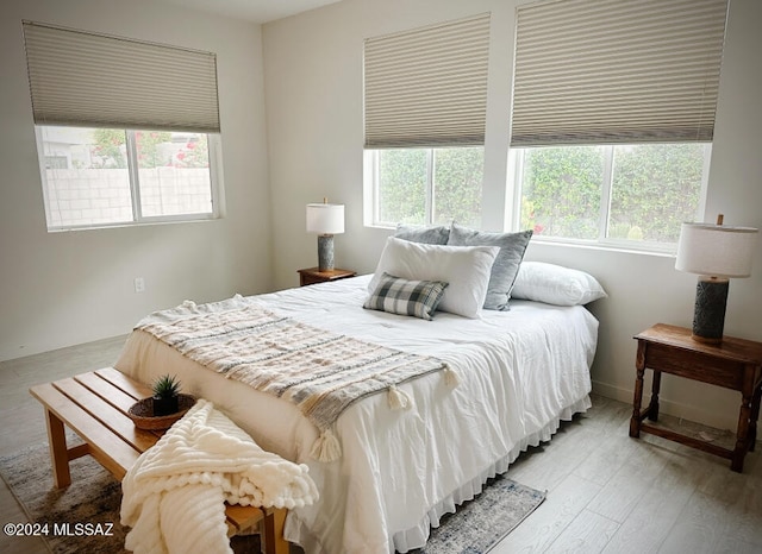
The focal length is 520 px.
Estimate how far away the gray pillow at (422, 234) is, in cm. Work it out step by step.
Endpoints: (394, 234), (449, 235)
Actual span ≈ 35.8 cm
Span in pixels = √((449 − 394)² + (235 − 234)²) = 55 px
Depth = focal length × actual span / span in pixels = 520 × 35.8 / 55 = 338.5 cm
